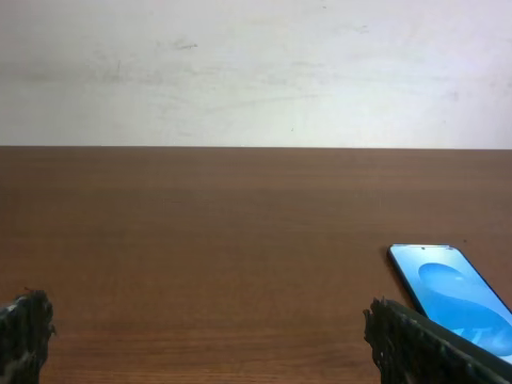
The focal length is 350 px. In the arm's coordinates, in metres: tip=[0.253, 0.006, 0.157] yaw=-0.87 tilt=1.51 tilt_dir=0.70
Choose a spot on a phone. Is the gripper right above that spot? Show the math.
Phone: pixel (456, 299)
Going straight down, the gripper lands: below the picture
Offset right in the picture ≈ 0.215 m
Offset up in the picture ≈ 0.154 m
Picture right, in the arm's axes = (cos(yaw), sin(yaw)) = (cos(-0.87), sin(-0.87)) = (0.645, -0.764)
Picture up, in the arm's axes = (-sin(yaw), cos(yaw)) = (0.764, 0.645)
Move = offset right · picture right + offset up · picture up = 0.215 · (0.645, -0.764) + 0.154 · (0.764, 0.645) = (0.256, -0.065) m
Target = tip + move = (0.253, 0.006) + (0.256, -0.065) = (0.509, -0.059) m
Distance to move = √(0.256² + (-0.065)²) = 0.264 m
Lined up (within 0.02 m)? 0.264 ≥ 0.02, so no
